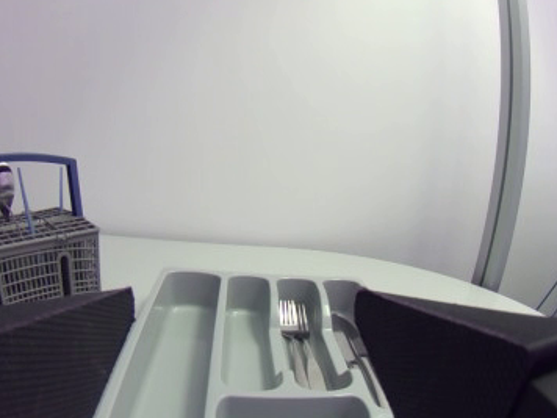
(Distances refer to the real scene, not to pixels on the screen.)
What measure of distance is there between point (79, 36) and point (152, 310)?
67.8 centimetres

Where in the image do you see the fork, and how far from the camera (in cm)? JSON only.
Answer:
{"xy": [293, 332], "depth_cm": 43.9}

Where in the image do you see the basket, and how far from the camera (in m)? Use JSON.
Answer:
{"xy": [16, 265], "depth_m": 0.327}

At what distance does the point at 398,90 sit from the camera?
79.2cm

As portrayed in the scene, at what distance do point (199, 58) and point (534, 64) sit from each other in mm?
953

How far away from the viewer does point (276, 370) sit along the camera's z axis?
1.092 feet

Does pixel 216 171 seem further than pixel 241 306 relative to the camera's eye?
Yes

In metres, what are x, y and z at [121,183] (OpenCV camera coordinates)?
(-0.361, -0.058, 0.764)

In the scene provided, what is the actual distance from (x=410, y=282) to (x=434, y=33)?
61.2cm

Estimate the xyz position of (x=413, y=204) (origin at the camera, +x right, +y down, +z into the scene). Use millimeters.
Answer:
(345, -11, 862)

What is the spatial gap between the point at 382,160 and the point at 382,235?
0.19 m

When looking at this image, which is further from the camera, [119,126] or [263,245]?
[263,245]

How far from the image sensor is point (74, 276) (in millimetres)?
398

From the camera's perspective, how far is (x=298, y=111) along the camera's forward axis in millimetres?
778

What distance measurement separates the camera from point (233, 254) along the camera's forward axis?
72.9 centimetres

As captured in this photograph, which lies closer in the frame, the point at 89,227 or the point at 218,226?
the point at 89,227

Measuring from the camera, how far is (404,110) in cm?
80.5

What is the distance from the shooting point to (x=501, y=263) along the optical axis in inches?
25.19

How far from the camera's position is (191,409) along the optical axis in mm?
288
